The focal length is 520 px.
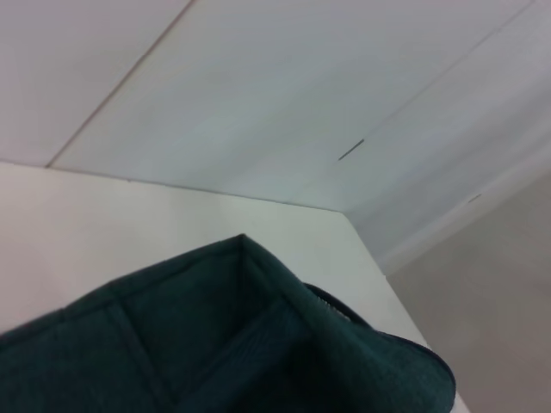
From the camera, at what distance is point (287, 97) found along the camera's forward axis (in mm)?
505

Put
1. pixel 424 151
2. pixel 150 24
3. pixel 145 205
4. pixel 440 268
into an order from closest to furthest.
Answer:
pixel 150 24, pixel 145 205, pixel 424 151, pixel 440 268

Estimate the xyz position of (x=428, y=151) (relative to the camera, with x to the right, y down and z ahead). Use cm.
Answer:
(25.3, -9.3, 84.2)

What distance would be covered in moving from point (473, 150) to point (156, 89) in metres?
0.716

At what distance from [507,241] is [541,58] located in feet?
2.916

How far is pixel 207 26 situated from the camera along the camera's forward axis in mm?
372

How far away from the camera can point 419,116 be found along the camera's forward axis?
0.702 meters

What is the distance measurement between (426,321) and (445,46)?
1175 millimetres

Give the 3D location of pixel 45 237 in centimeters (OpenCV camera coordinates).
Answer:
(-16.6, 2.2, 39.0)

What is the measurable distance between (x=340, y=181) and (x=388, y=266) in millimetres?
835

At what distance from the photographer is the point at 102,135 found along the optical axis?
426mm

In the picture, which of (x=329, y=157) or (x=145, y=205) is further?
(x=329, y=157)

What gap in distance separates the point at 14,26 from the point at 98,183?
0.188 m

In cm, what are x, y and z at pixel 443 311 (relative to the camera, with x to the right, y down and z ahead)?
(51.5, 30.4, 156.6)

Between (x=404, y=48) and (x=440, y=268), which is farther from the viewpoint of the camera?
(x=440, y=268)

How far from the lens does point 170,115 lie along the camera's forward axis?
44.4 cm

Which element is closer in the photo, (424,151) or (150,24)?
(150,24)

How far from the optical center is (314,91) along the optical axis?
0.518 metres

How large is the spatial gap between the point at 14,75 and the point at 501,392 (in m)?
1.512

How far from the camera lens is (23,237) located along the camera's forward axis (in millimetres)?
376

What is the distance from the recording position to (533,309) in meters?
1.456

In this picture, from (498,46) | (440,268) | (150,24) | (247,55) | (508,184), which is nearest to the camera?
(150,24)

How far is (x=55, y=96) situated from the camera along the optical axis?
14.35 inches
